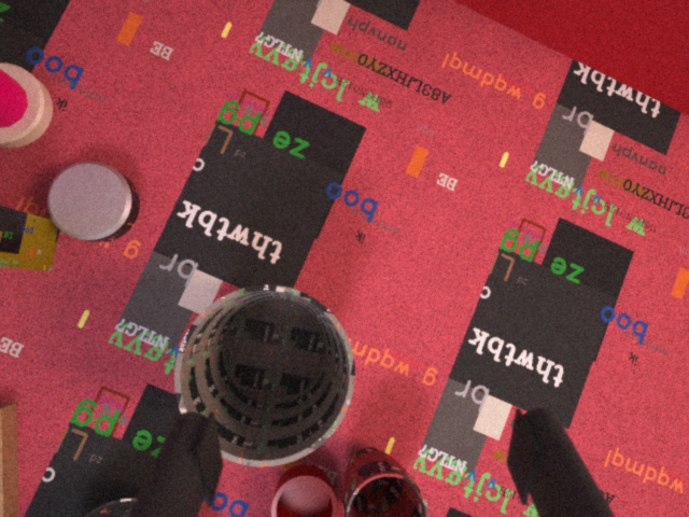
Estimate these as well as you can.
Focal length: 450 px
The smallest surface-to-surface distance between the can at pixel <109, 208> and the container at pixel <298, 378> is 149 millimetres.
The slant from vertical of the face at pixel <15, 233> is 0°.
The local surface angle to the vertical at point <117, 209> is 89°.
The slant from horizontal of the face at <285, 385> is 0°.
